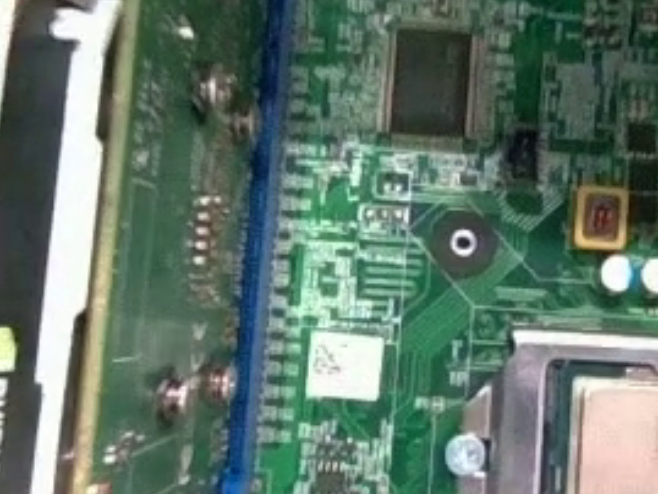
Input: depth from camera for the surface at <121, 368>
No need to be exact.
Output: 115 mm
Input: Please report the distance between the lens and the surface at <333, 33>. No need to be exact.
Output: 181 mm
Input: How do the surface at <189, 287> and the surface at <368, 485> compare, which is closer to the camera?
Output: The surface at <189, 287>
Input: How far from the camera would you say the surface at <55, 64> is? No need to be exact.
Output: 113 mm
